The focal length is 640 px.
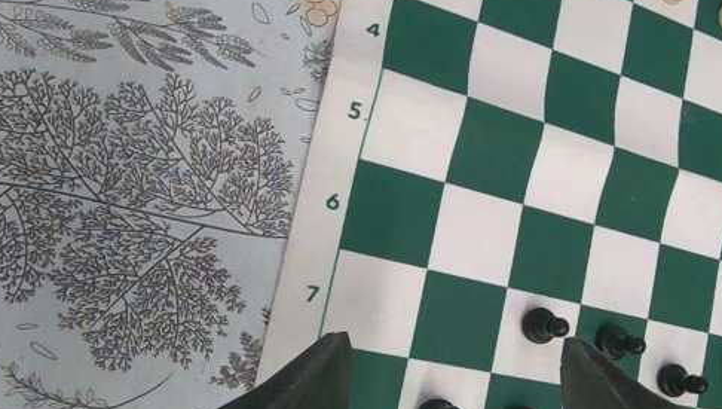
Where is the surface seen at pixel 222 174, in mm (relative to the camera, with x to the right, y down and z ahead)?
(-50, -10, 252)

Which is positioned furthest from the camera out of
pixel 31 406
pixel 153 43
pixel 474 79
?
pixel 474 79

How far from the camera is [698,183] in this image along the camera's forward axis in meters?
0.29

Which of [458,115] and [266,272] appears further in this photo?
[458,115]

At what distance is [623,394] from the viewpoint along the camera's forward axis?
97 millimetres

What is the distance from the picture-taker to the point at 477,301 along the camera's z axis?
0.26 meters

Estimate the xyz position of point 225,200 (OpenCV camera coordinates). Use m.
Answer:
(-0.049, -0.001, 0.252)

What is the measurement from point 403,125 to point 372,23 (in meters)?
0.04

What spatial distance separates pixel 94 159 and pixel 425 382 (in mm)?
148

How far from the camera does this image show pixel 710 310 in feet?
0.94

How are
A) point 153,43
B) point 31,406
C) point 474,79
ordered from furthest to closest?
point 474,79 → point 153,43 → point 31,406

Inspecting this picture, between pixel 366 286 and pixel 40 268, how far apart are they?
112 millimetres

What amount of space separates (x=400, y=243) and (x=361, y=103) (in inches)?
2.26

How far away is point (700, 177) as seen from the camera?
0.29m

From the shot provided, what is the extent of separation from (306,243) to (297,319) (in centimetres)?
2.9

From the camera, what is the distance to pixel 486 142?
274mm

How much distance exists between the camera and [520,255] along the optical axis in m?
0.27

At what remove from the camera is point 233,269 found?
249mm

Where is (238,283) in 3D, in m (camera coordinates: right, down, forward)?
(-0.045, 0.030, 0.248)

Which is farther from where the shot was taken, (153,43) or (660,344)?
(660,344)

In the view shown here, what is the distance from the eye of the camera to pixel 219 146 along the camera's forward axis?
0.25 m

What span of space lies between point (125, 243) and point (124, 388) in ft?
0.17

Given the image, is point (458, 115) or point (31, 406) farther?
point (458, 115)
